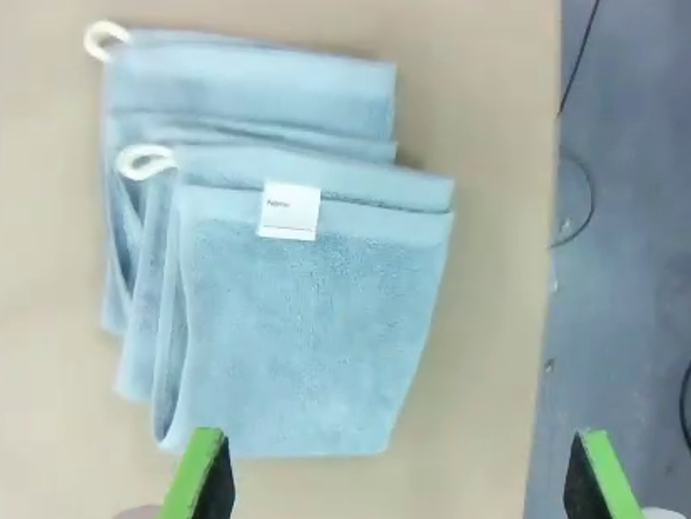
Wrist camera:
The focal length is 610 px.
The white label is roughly 34mm across.
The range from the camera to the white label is 343mm.
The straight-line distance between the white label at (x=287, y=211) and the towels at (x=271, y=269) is 36mm.
